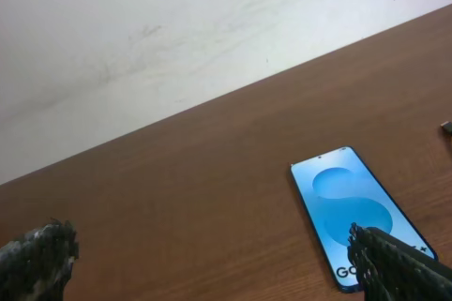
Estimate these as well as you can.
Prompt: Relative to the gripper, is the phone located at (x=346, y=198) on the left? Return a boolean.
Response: False

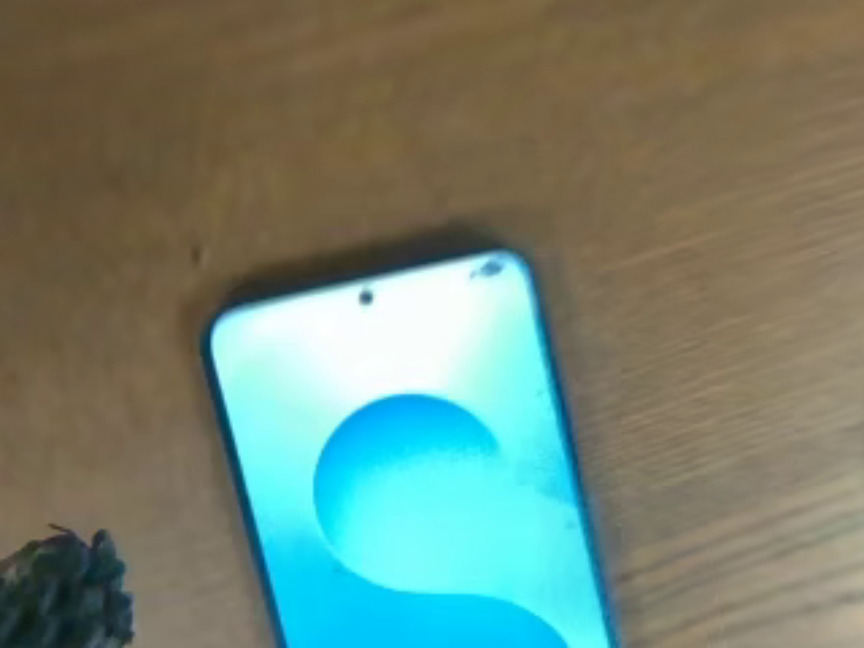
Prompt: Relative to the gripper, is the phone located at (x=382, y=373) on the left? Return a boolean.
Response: True

